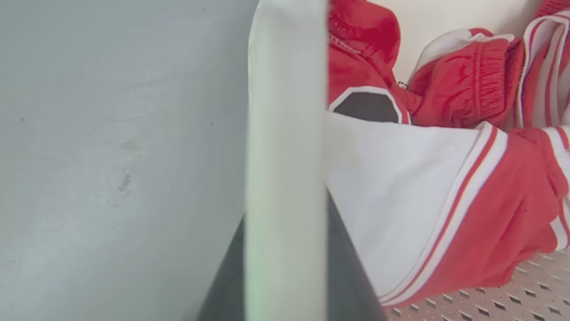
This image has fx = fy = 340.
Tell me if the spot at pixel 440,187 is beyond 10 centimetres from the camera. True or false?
True
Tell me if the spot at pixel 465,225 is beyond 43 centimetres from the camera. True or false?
False
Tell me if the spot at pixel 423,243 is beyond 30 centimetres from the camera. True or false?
False
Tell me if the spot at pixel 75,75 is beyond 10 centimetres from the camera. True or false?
True
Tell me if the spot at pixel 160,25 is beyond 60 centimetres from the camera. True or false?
False
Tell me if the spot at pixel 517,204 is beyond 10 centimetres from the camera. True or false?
True
